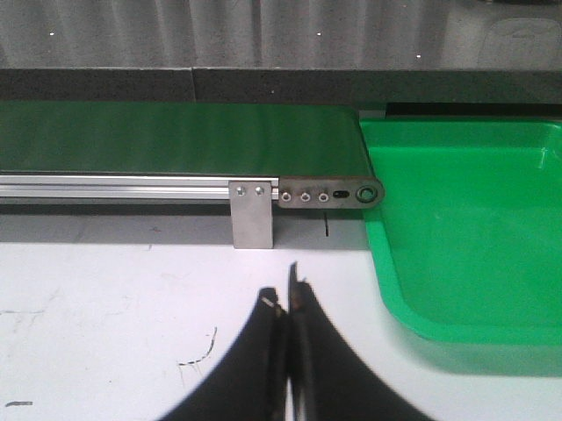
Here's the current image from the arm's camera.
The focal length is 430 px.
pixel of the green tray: column 473, row 219
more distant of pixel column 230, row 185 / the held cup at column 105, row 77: not in frame
